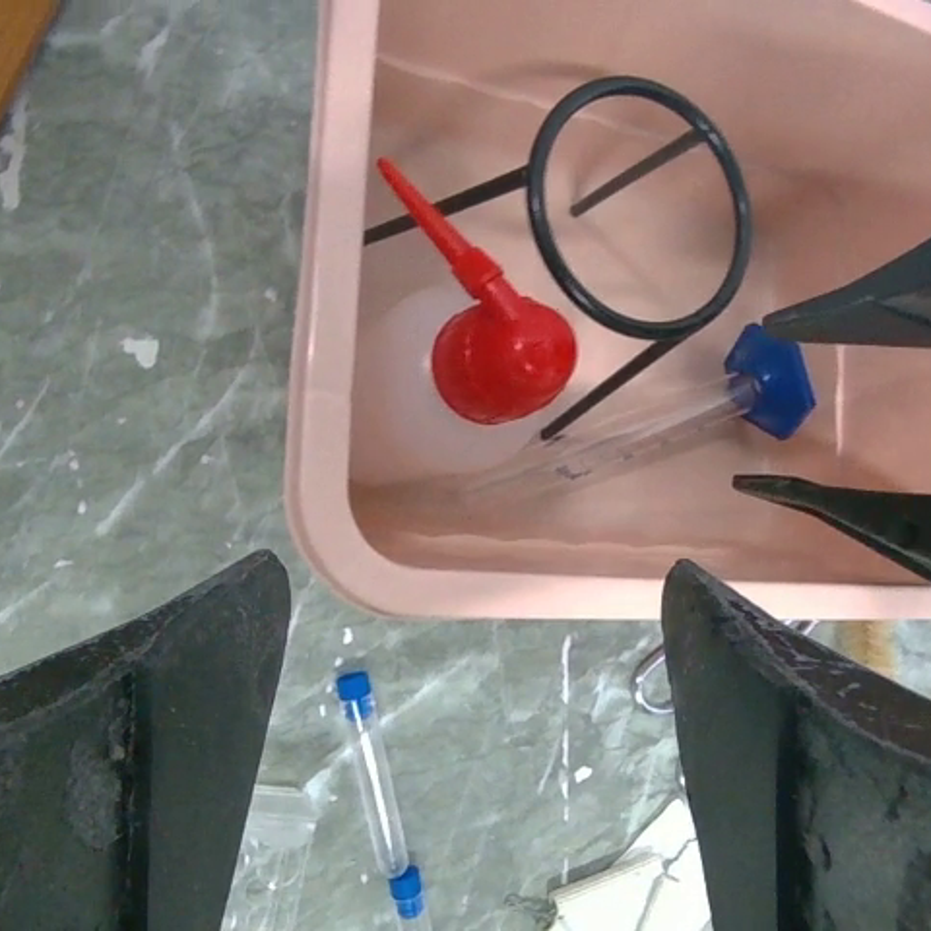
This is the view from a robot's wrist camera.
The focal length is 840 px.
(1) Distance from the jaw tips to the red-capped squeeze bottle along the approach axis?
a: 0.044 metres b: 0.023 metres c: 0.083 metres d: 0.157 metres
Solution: c
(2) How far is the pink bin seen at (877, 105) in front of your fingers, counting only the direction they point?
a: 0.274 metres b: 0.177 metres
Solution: a
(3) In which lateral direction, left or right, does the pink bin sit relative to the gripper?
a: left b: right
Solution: b
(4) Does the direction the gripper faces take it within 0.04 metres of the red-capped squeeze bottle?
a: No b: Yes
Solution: b
